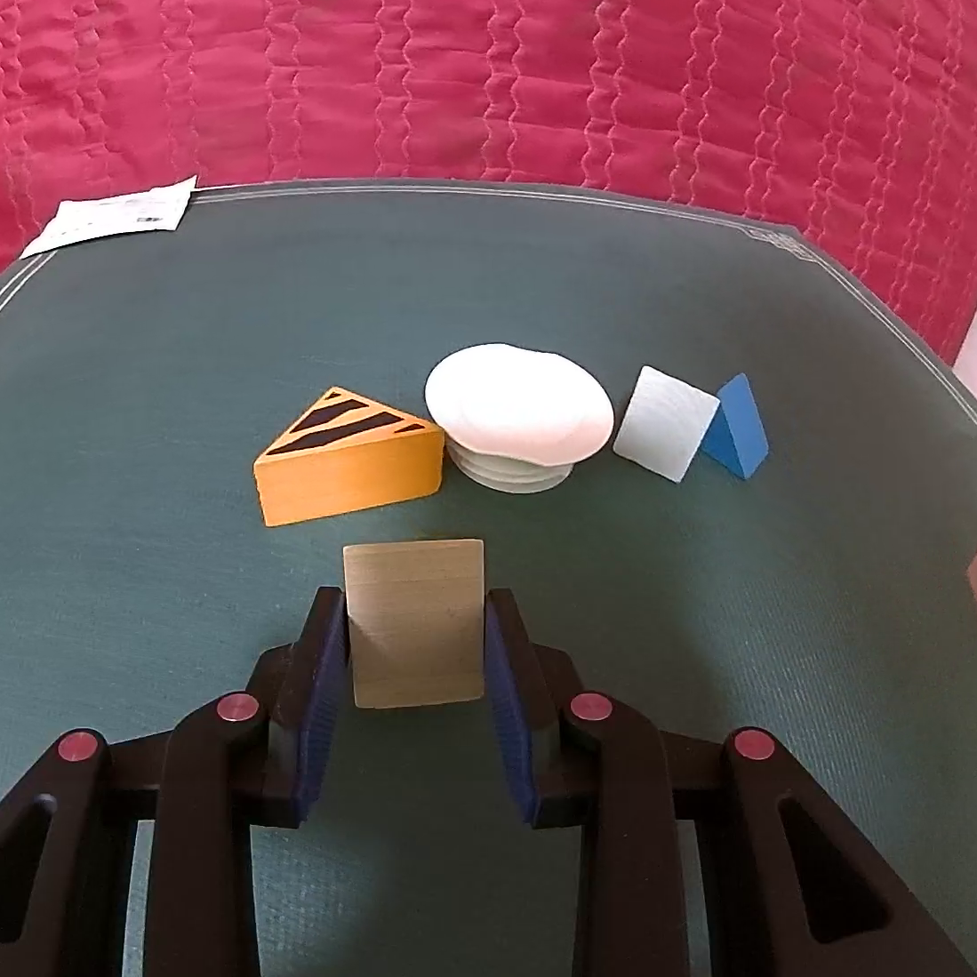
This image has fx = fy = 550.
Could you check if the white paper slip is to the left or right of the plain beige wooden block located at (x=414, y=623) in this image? left
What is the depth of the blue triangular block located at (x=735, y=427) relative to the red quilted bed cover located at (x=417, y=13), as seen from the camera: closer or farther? closer
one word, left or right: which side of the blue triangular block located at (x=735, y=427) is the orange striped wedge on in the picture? left
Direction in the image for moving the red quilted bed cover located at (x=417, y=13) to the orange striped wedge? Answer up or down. down
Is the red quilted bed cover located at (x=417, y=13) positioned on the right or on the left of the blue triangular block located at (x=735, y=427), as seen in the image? left
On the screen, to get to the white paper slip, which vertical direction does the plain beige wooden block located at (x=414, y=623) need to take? up
